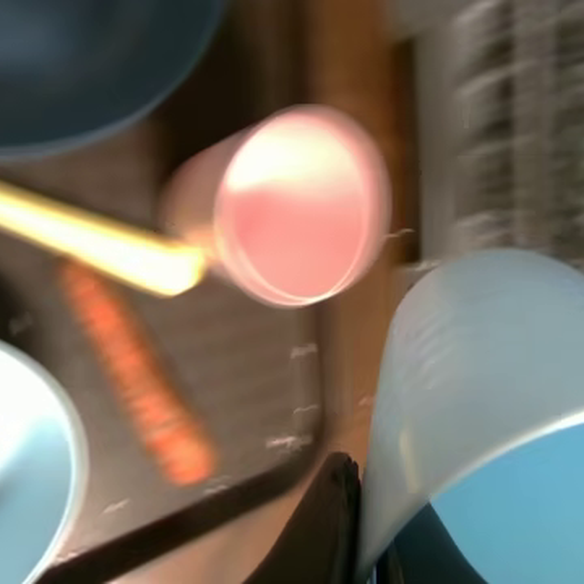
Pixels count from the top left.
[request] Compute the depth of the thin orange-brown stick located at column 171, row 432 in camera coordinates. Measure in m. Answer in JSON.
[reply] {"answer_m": 0.251}
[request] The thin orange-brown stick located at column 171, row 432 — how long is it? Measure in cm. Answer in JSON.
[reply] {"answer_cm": 12.3}
